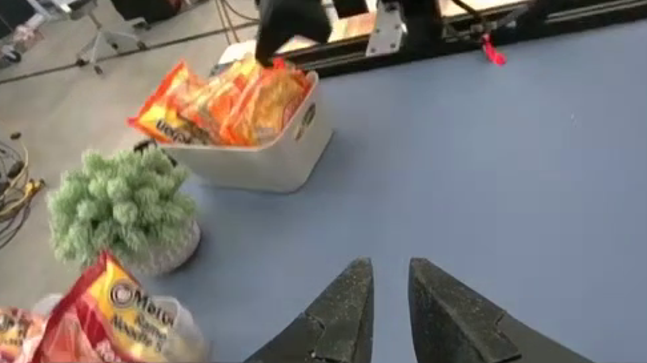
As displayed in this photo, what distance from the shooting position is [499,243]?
0.370 metres

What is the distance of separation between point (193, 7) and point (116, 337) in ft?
12.768

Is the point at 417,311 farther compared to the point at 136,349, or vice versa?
the point at 136,349

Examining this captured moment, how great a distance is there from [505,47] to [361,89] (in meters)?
0.198

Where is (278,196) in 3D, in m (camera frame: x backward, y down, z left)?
(-0.522, 0.018, 0.053)

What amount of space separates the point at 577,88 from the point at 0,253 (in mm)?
2717

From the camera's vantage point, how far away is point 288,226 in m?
0.483

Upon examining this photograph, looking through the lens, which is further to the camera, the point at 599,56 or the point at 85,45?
the point at 85,45

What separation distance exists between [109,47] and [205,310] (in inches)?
154.29

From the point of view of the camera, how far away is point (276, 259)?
1.494 feet

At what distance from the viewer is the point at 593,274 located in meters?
0.322

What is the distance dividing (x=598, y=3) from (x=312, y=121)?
397 mm

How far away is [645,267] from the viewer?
1.020 ft

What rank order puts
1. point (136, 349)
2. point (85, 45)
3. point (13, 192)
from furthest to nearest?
point (85, 45) → point (13, 192) → point (136, 349)

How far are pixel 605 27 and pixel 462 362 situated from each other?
0.597 metres

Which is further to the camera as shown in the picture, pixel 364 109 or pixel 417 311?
pixel 364 109

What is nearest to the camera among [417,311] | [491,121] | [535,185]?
[417,311]

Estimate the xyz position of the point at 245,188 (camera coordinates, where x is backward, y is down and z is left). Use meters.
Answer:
(-0.546, 0.009, 0.096)

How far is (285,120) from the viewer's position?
0.492 m

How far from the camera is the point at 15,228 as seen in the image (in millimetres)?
2422

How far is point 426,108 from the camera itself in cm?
53.3

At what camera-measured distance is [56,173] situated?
8.761ft

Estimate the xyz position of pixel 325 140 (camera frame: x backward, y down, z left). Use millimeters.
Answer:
(-546, -51, -3)
